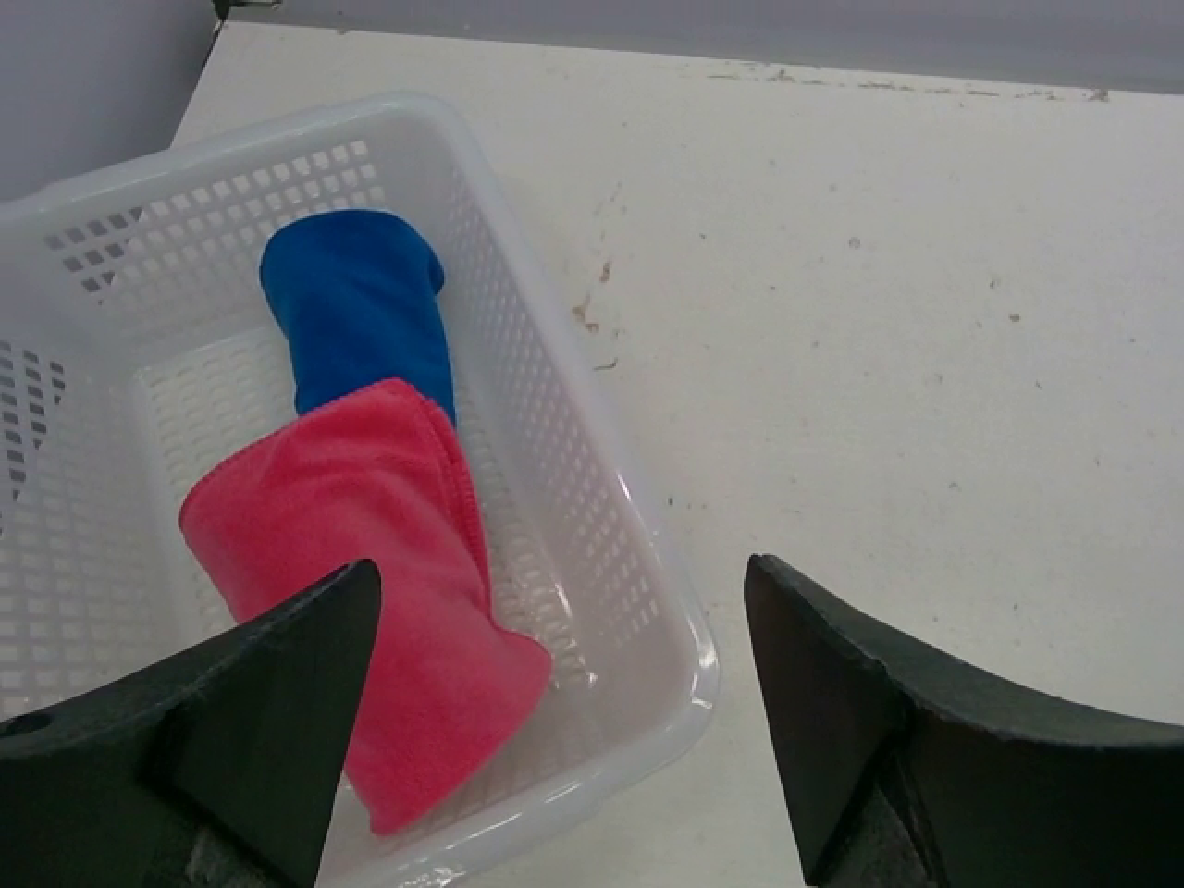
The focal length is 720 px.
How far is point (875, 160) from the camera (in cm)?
48.9
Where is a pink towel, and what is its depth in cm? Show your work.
Position in the image: (363, 480)
Opposite edges: (285, 429), (491, 756)
Span in pixels = √((491 - 285)² + (756 - 429)²) = 386 px
Real span ≈ 15.4 cm
Distance from the camera = focal length × real span / span in pixels = 720 × 15.4 / 386 = 28.7 cm
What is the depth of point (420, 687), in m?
0.27
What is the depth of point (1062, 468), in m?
0.40
